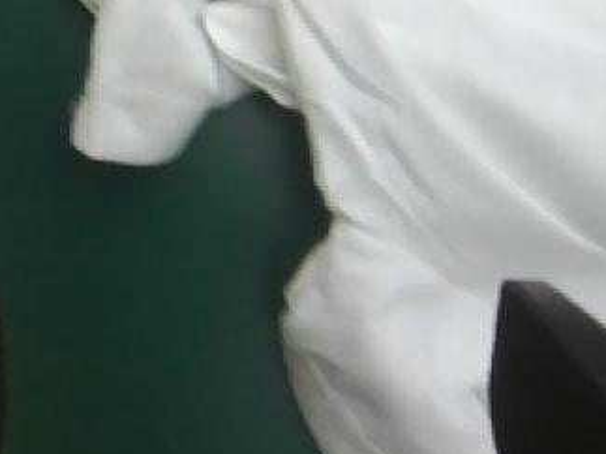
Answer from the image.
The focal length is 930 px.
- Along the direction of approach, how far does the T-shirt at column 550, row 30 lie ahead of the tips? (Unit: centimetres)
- 19.4 centimetres.
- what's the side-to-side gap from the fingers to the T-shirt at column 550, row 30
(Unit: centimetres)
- Right: 10.1 centimetres.
